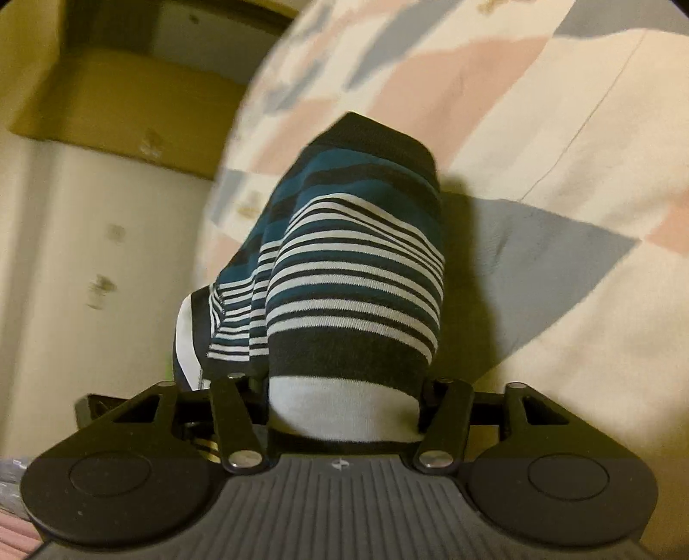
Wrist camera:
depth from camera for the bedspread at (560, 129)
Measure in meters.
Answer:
0.12 meters or so.
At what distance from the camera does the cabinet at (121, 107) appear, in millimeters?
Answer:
1459 millimeters.
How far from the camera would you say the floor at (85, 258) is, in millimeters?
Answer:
Depth: 1373 millimeters.
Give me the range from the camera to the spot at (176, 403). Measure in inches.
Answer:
It's roughly 3 inches from the lens.
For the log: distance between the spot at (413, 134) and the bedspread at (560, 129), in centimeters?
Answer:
~13 centimeters
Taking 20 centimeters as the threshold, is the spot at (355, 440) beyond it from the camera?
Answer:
nope
